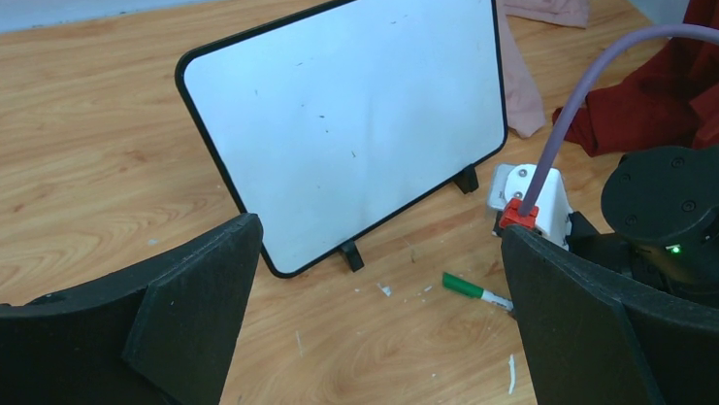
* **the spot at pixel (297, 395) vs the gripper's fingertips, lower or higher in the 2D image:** lower
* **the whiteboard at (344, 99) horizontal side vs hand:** left
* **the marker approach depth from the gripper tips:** 10.2 cm
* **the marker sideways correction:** right: 7.1 cm
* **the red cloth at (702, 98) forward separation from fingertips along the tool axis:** 23.6 cm
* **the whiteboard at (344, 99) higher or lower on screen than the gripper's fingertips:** higher
